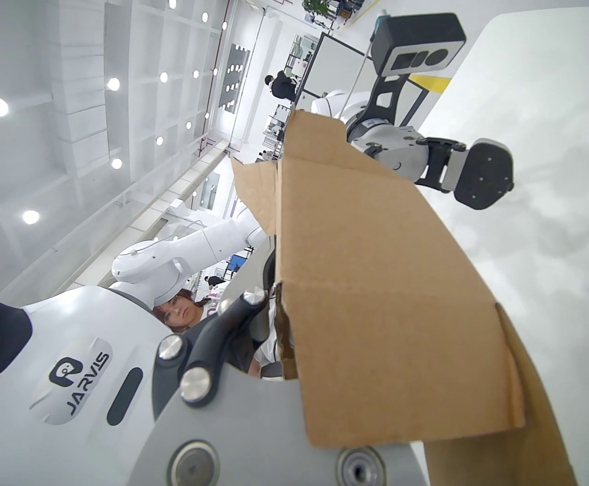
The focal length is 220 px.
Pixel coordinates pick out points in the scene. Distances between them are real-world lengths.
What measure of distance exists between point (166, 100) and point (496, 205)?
6.72 metres

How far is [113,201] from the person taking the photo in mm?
4873

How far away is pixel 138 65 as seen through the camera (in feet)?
13.42

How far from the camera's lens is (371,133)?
0.764ft

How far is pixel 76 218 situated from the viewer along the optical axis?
13.689ft

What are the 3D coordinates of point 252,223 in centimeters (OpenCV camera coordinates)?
(-8.6, -2.3, 55.4)

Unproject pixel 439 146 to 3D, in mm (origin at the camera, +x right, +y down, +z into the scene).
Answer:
(144, -81, 196)

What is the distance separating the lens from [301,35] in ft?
17.67

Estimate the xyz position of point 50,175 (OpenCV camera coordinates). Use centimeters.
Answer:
(-407.0, -100.1, 349.1)

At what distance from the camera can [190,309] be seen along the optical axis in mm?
1012

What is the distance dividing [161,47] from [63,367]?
630.6 centimetres

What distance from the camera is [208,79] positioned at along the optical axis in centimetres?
631.7

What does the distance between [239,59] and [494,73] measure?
25.385 ft

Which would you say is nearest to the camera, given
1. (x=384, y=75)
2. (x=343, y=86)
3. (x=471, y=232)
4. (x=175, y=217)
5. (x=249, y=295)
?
(x=249, y=295)

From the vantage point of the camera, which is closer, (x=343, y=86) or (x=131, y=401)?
(x=131, y=401)

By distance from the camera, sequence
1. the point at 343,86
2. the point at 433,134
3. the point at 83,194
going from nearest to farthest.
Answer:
the point at 433,134, the point at 343,86, the point at 83,194

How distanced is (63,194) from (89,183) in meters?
0.54

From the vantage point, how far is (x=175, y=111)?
5628 mm

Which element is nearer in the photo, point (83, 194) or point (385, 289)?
point (385, 289)

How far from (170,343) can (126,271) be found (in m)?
0.45

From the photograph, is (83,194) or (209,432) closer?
(209,432)

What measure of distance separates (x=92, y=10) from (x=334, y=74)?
4.38m

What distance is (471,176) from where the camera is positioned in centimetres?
18.3
